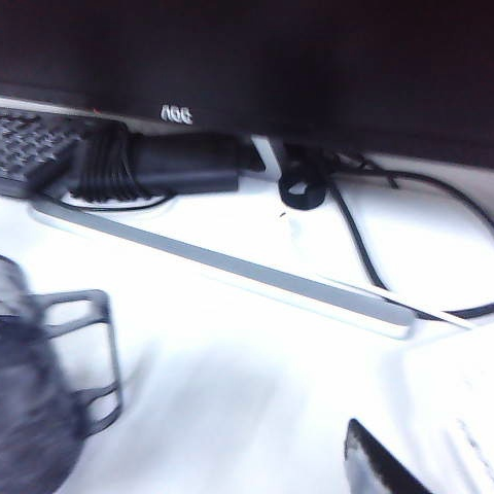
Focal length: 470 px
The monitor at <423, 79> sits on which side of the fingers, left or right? right
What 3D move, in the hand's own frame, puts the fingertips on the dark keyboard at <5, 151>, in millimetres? 188 millimetres left, 75 millimetres down and 358 millimetres forward
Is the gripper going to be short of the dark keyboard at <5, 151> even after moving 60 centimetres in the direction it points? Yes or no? no
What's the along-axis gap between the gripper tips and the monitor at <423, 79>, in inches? 7.0 inches
